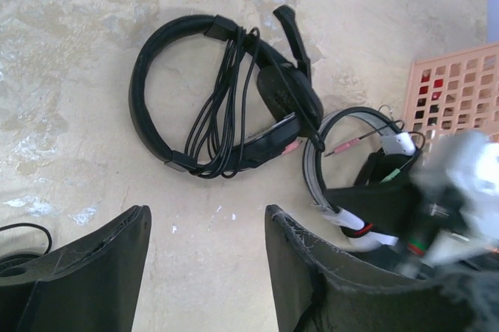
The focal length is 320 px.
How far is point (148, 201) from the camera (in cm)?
31.2
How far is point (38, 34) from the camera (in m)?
0.26
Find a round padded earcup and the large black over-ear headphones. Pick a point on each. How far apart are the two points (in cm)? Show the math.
Round padded earcup: pixel (282, 106), depth ≈ 34.1 cm
Large black over-ear headphones: pixel (284, 78), depth ≈ 32.3 cm
Offset across the image ≈ 2.5 cm
Depth offset = 34.1 − 32.3 = 1.8 cm
Distance = √(offset across the image² + depth offset²) = √(2.5² + 1.8²) = 3.1 cm
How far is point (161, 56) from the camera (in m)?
0.32
